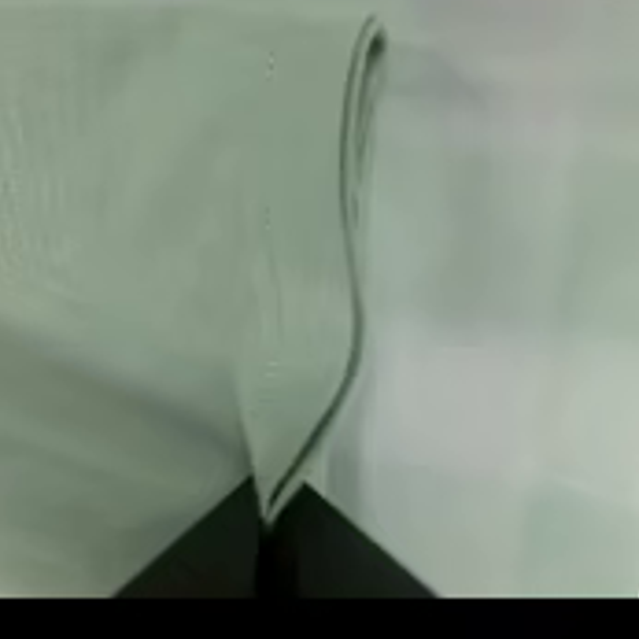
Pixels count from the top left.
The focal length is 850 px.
Compare the point at column 530, row 570 with the point at column 607, row 105: which one is closer to the camera? Tell me briefly.
=> Looks like the point at column 607, row 105.
Please verify whether the lens is less than 8.1 centimetres from the point at column 430, row 72.
=> No.
Report the depth value at the point at column 245, row 511. Tell me briefly.
=> I'd say 16.7 centimetres.
Is it the point at column 485, row 75 or the point at column 378, row 408 that's closer to the camera? Tell me briefly.
=> The nearer one is the point at column 485, row 75.
Report the point-to-point distance between the point at column 530, row 570 and the point at column 607, row 105. Tell me briefly.
=> Best guess: 12.0 centimetres.
